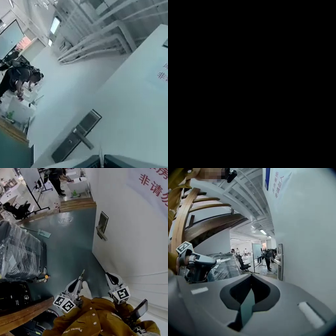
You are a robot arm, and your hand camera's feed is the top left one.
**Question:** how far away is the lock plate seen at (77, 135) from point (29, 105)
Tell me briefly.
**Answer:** roughly 9.0 ft

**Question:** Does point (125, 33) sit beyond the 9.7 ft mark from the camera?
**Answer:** no

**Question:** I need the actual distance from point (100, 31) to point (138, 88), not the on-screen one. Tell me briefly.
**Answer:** It's about 5.2 ft.

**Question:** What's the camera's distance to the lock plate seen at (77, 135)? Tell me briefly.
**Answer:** 1.5 ft or so.

